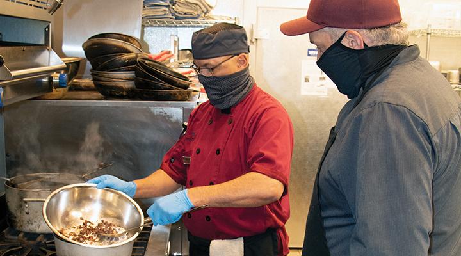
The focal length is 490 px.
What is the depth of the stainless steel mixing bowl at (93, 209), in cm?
178.1
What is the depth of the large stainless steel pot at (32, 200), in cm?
188.7
